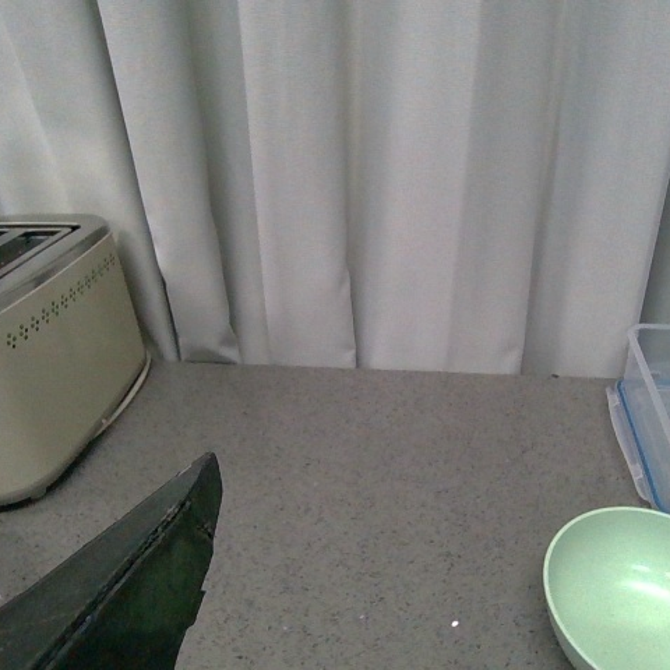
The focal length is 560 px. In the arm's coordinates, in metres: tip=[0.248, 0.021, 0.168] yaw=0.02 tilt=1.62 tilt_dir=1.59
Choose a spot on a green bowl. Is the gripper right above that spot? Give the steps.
Green bowl: pixel (637, 592)
Going straight down, the gripper lands: below the picture
Error right in the picture ≈ 0.156 m
Error up in the picture ≈ 0.187 m
Picture right, in the arm's axes = (cos(yaw), sin(yaw)) = (cos(0.02), sin(0.02)) = (1.000, 0.020)
Picture up, in the arm's axes = (-sin(yaw), cos(yaw)) = (-0.020, 1.000)
Move = error right × picture right + error up × picture up = 0.156 × (1.000, 0.020) + 0.187 × (-0.020, 1.000) = (0.152, 0.190) m
Goal = tip + move = (0.248, 0.021) + (0.152, 0.190) = (0.400, 0.211) m
Distance to move = √(0.152² + 0.190²) = 0.243 m
Lined up (within 0.02 m)? 0.243 ≥ 0.02, so no
